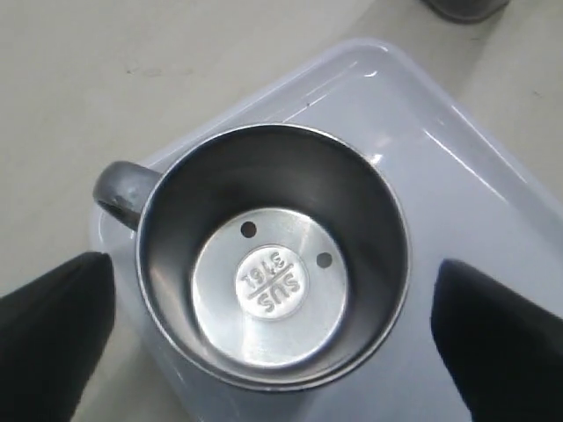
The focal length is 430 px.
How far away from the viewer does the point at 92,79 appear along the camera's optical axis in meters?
0.272

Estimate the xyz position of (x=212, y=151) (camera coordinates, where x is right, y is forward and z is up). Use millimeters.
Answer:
(-26, 166, 15)

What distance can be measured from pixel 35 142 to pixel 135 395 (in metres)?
0.153

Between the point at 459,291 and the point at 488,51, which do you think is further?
the point at 488,51

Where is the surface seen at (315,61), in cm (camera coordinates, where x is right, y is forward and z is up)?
(2.3, 27.4, 8.2)

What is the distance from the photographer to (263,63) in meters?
0.279

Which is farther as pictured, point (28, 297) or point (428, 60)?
point (428, 60)

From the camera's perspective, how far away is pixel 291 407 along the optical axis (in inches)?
8.16

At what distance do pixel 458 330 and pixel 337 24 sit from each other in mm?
244

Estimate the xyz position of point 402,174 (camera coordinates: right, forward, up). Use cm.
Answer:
(7.1, 25.0, 1.0)

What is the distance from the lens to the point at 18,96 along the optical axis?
26.6 cm

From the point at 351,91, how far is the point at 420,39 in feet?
0.206

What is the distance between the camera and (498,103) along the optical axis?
10.57 inches

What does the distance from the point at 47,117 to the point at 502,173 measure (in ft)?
0.876

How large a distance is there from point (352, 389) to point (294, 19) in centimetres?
22.8

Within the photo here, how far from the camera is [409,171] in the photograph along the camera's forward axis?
0.250m

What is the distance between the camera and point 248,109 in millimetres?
259

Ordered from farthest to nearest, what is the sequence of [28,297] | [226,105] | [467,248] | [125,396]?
[226,105]
[467,248]
[125,396]
[28,297]

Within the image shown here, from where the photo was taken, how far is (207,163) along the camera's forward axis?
169 mm

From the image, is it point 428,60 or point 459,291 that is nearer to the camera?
point 459,291

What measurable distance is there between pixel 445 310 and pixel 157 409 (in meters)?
0.160

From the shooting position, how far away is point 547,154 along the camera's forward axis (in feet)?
0.837

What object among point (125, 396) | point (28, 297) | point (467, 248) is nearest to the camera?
point (28, 297)
